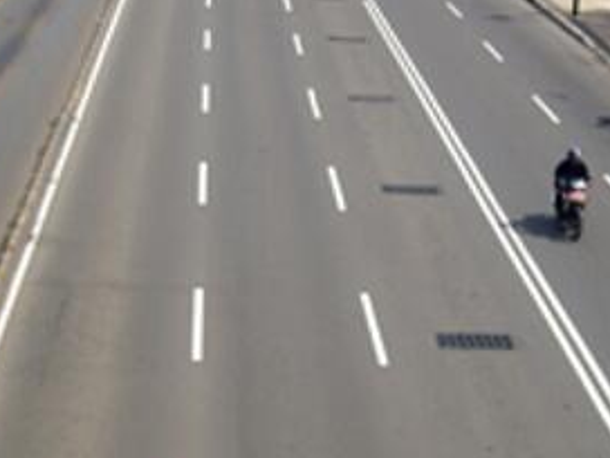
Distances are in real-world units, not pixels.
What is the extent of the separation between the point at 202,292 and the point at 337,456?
5.68 meters

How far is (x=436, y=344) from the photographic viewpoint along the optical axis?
2108 centimetres

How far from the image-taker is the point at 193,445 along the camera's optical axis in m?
17.7

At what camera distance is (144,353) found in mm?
20394

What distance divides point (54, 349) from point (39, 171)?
879 cm

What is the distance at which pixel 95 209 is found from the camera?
87.7 ft

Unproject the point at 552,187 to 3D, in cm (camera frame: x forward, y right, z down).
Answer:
(2937, 427, -72)

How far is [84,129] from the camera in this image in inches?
1274

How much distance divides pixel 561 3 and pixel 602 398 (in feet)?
109

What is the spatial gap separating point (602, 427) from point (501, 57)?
2458cm

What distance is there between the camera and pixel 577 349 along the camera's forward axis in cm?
2111

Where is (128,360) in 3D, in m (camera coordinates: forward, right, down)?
(20.18, -2.08, 1.55)

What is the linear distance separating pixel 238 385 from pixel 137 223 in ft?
23.0

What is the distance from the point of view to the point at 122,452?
17449 mm

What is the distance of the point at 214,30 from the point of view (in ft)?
145

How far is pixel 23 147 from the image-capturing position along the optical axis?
101 feet

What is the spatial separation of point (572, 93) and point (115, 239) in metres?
16.1

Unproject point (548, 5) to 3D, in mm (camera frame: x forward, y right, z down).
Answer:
(50705, 7233, -6632)
